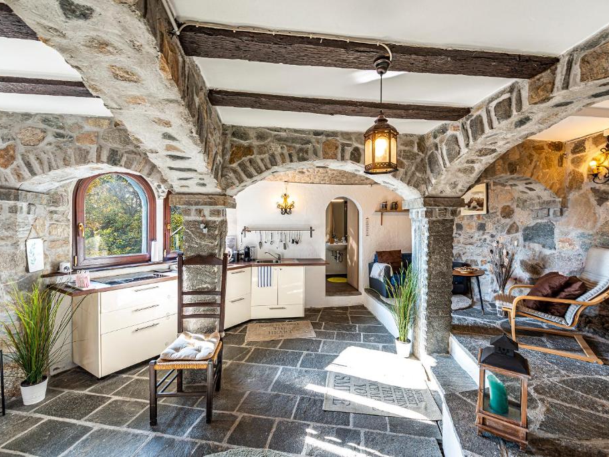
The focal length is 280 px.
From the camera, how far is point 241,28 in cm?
130

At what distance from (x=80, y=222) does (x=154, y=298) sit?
1.17m

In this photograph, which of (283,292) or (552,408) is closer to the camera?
(552,408)

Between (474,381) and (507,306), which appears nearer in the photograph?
(474,381)

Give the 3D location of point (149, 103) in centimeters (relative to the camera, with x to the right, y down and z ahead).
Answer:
(-76, -62, 143)

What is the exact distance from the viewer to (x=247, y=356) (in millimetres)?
3107

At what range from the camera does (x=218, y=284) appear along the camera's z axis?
267 centimetres

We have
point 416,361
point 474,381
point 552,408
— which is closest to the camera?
point 552,408

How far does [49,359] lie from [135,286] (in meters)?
0.94

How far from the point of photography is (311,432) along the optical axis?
2.02m

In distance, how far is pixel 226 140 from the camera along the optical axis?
8.33 feet

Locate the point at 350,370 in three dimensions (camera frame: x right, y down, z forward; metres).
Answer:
(0.46, 1.41, 2.81)

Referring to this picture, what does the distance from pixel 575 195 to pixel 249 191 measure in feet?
14.4

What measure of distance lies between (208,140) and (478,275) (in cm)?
383

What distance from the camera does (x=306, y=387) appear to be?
2.55 meters

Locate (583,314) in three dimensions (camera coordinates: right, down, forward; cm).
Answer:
(315, 97, 311)

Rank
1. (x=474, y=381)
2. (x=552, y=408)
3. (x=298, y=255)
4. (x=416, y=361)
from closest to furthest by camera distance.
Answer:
(x=552, y=408)
(x=474, y=381)
(x=416, y=361)
(x=298, y=255)

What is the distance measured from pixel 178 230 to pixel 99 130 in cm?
171

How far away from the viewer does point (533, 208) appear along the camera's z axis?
3.87m

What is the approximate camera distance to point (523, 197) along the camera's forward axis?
4.05 meters

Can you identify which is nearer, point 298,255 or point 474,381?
point 474,381

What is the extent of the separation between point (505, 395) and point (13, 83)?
11.1ft

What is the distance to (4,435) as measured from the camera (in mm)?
2064
